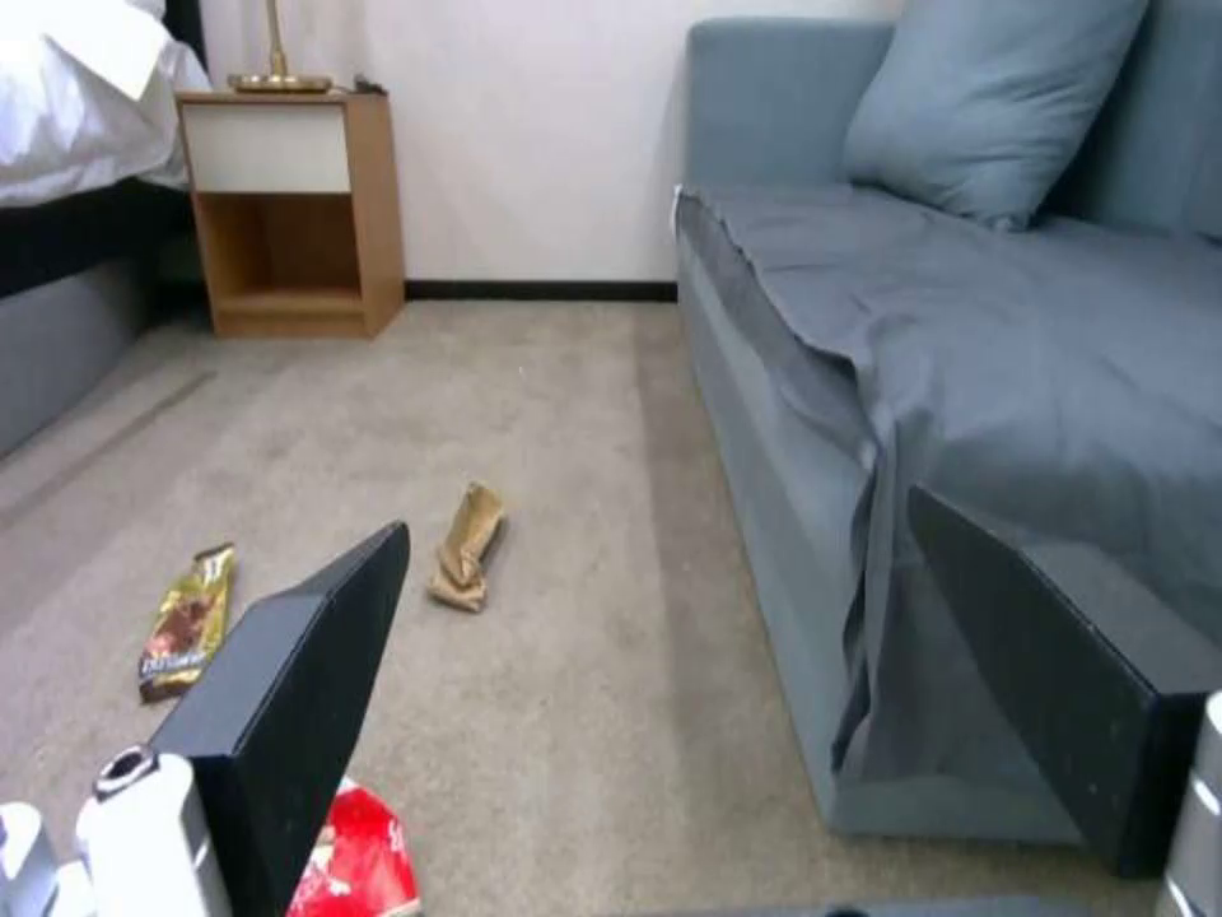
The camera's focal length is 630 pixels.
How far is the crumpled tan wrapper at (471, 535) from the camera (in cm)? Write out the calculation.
Real size ≈ 16.0 cm
Edge pixels: (453, 607), (485, 485)
Size in pixels = √((485 - 453)² + (607 - 485)²) = 126 px
Depth = focal length · real size / size in pixels = 630 · 16.0 / 126 = 80.0 cm
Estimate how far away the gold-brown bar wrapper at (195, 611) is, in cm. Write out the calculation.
Real size ≈ 19.4 cm
Edge pixels: (163, 699), (220, 545)
Size in pixels = √((220 - 163)² + (699 - 545)²) = 164 px
Depth = focal length · real size / size in pixels = 630 · 19.4 / 164 = 74.5 cm
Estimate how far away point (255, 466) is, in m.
1.050
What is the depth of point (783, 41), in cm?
153.6
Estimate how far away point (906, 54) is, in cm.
131.1
